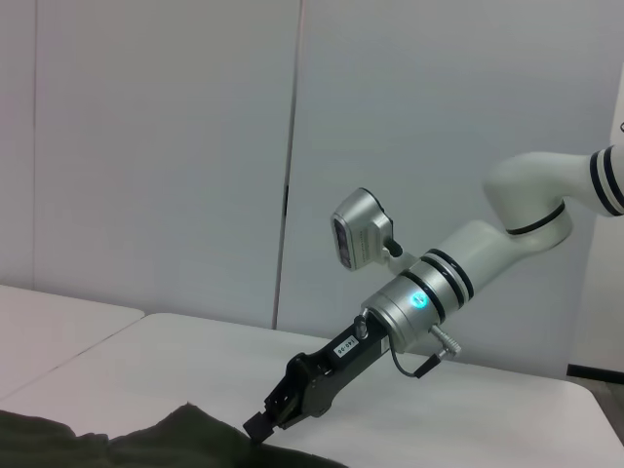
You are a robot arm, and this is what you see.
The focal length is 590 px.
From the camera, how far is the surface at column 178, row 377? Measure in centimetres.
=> ~64.0 cm
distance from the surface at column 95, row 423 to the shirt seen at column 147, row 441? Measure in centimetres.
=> ~7.0 cm
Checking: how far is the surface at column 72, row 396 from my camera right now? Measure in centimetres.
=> ~57.8 cm
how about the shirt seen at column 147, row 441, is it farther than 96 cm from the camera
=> No
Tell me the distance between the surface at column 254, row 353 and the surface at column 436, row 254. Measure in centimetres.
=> ~28.7 cm
